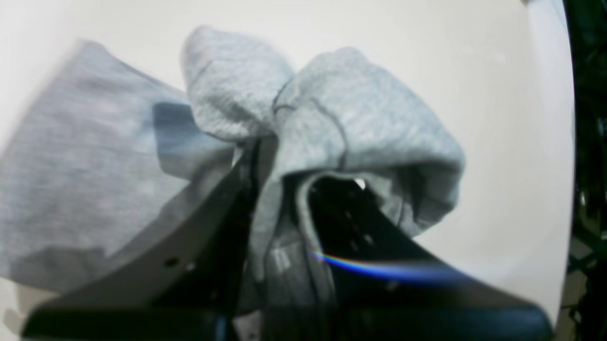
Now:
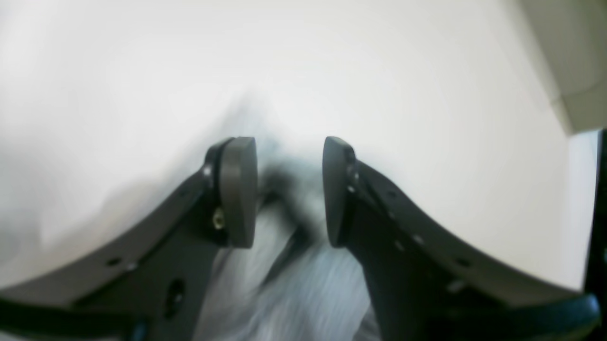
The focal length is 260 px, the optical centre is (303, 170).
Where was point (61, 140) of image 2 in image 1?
out of view
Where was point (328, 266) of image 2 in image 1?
hidden
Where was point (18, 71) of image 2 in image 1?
out of view
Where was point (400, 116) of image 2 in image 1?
[268, 21]
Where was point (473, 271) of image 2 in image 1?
on the gripper
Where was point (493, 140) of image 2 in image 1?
[406, 22]
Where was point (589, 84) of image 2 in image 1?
out of view
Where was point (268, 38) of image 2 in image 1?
out of view
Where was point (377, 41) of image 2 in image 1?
out of view
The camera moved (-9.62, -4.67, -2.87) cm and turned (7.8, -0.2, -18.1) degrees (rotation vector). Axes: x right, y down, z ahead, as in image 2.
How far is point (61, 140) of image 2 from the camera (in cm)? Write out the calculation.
In image 1: out of view, so can't triangulate
Depth: about 14.8 cm
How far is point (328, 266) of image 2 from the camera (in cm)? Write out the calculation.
In image 1: hidden, so can't triangulate
Depth: about 23.1 cm
